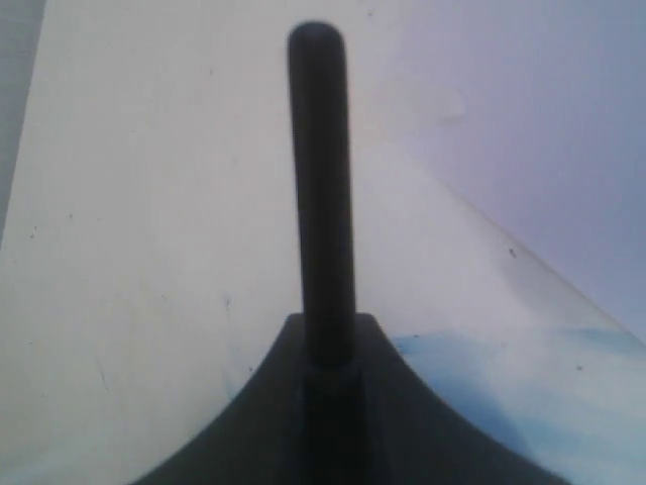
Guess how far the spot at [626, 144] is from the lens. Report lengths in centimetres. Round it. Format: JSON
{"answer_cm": 12}
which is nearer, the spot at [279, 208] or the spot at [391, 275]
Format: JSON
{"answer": "spot at [391, 275]"}
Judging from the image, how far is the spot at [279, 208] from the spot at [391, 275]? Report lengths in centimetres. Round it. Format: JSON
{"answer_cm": 6}
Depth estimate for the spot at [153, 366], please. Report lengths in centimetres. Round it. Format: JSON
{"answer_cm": 34}
